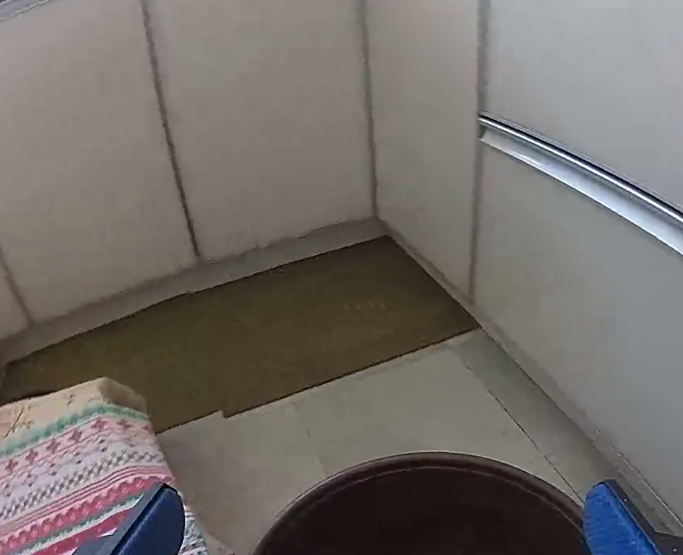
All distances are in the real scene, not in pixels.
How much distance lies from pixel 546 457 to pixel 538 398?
119 millimetres

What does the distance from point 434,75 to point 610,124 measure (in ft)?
1.159

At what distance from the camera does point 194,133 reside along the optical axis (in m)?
0.879

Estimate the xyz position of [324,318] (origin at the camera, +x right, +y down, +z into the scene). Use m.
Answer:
(-0.033, 0.079, 0.958)

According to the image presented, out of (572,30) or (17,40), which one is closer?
(572,30)

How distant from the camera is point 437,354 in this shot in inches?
33.10

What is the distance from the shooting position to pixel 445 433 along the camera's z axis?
2.278 ft

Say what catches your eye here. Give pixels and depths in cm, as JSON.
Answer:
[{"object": "green mat", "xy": [244, 332], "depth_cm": 94.6}]

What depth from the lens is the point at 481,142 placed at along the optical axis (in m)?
0.653

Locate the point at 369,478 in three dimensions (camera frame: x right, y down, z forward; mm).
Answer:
(19, 142, 330)

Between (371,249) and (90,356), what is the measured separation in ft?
2.219

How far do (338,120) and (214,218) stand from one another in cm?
31.7

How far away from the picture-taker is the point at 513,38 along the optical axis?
20.47 inches

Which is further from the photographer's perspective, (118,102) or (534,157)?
(118,102)

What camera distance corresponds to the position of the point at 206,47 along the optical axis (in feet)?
2.641

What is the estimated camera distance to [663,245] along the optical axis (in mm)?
398

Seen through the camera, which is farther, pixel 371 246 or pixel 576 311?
pixel 371 246

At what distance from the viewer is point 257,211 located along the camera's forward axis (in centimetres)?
101.3
